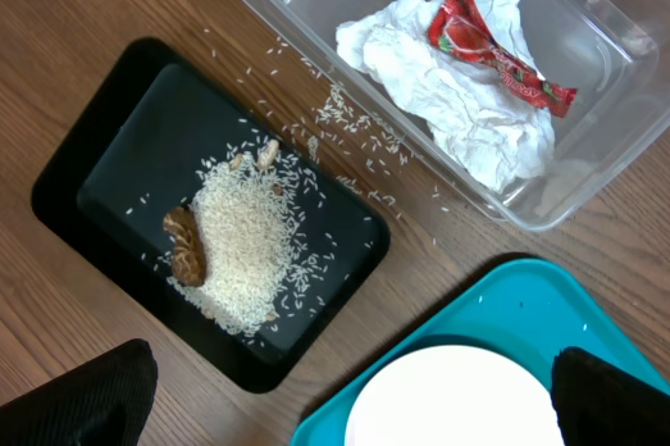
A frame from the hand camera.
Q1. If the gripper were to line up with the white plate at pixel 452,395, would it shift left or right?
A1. right

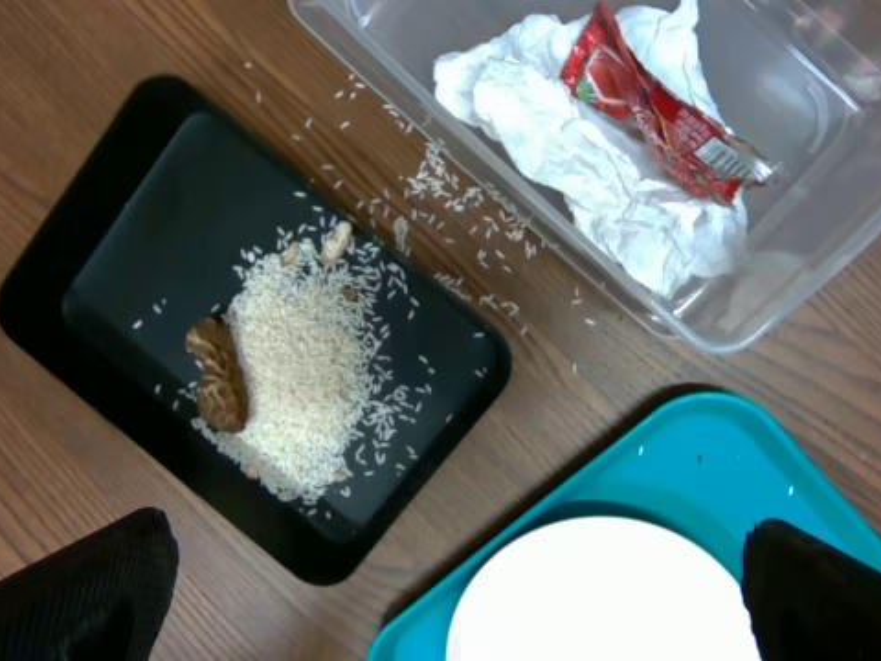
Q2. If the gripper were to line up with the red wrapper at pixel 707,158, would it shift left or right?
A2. right

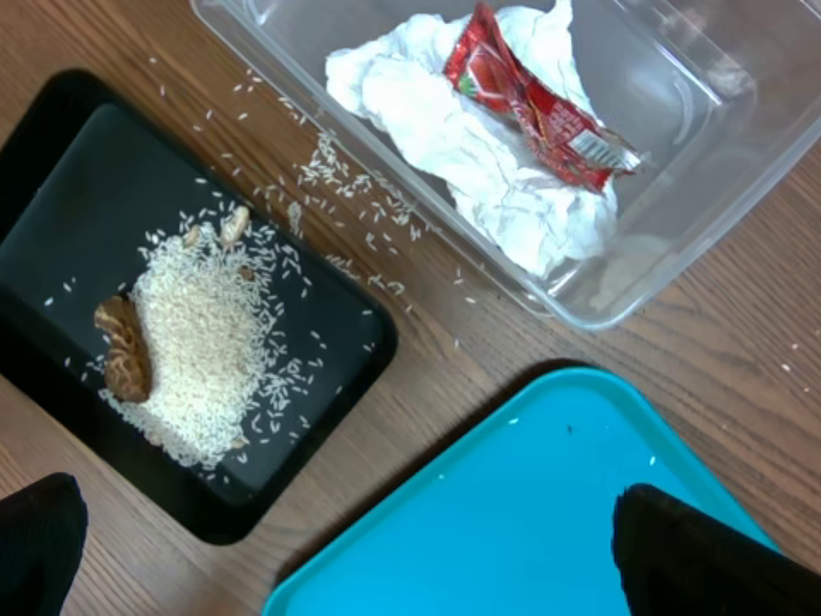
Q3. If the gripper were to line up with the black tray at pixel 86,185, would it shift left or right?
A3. left

